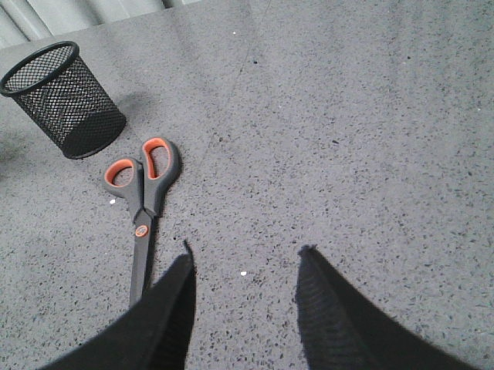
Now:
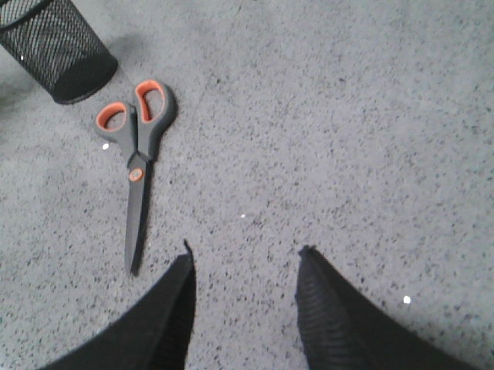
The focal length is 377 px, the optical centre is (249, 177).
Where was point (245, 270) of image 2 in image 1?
[245, 330]
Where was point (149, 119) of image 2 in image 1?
[155, 175]
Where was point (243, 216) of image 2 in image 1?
[243, 273]
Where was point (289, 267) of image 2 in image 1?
[288, 326]
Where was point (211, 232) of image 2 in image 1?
[212, 289]
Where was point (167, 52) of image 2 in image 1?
[173, 110]
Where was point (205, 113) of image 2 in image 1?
[208, 170]
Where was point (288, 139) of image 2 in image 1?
[286, 198]
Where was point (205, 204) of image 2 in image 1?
[207, 261]
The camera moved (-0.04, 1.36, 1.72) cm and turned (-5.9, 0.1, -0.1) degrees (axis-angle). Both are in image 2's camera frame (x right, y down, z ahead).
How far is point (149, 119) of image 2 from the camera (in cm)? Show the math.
Same point in image 1: (155, 175)
Lens distortion: small
Corrected for the turn = (155, 175) rotated by (5.9, -0.1, 0.1) degrees = (154, 136)
Parallax in y = 136 − 119 = 17 px
Pixels from centre = 136 − 177 = -41 px
Depth = (focal length × move down − pixels from centre × move ahead) ÷ parallax = (377 × 1.36 − (-41) × 1.72) ÷ 17 = (512.72 − (-70.52)) ÷ 17 = 583.24 ÷ 17 = 34.3 cm
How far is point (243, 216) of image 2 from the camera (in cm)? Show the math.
Same point in image 1: (243, 273)
Lens distortion: small
Corrected for the turn = (243, 273) rotated by (5.9, -0.1, 0.1) degrees = (242, 233)
Parallax in y = 233 − 216 = 17 px
Pixels from centre = 233 − 177 = 56 px
Depth = (focal length × move down − pixels from centre × move ahead) ÷ parallax = (377 × 1.36 − 56 × 1.72) ÷ 17 = (512.72 − 96.32) ÷ 17 = 416.4 ÷ 17 = 24.5 cm
